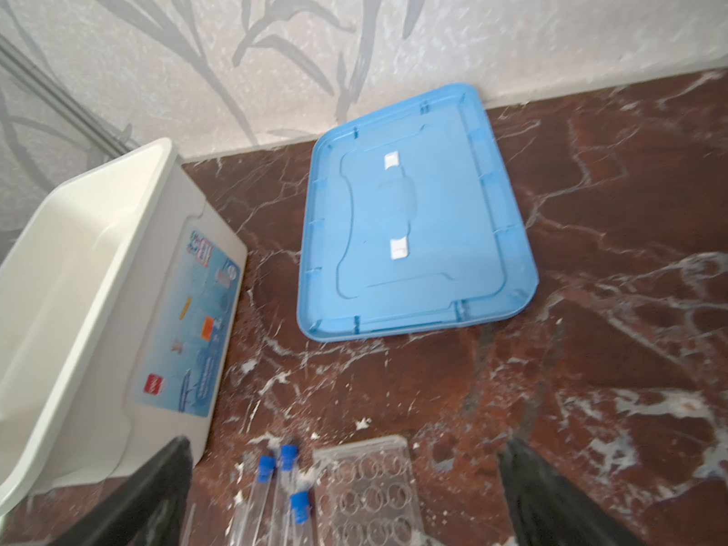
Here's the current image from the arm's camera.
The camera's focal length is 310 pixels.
How do I get my jaws over to the blue cap @ (266,463)? Need all three directions. I need it in mm. Roughly is fine.

Approximately 71 mm to the left, 205 mm down and 133 mm forward.

From the wrist camera, does the marble @ (636,372) show up left or right of the gripper?

Right, as far as I can tell.

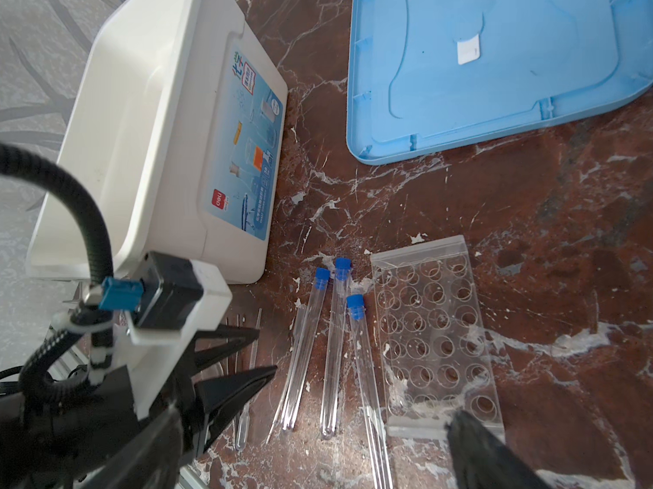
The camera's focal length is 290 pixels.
How do I get my jaws over to the marble @ (591,209)? Need all three directions. I need it in mm. Roughly is fine.

Approximately 207 mm to the right, 20 mm up and 141 mm forward.

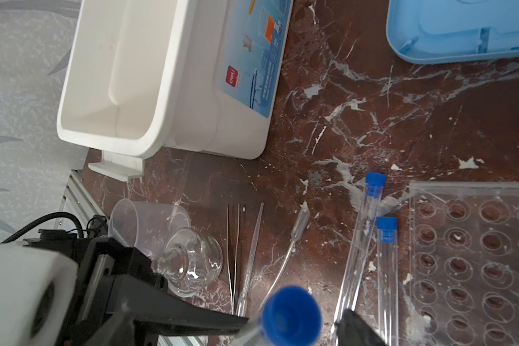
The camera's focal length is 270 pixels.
How do I get my jaws over to the marble @ (513,119)? Need all three directions. I need it in mm. Roughly is fine.

Approximately 213 mm to the right, 27 mm up and 131 mm forward.

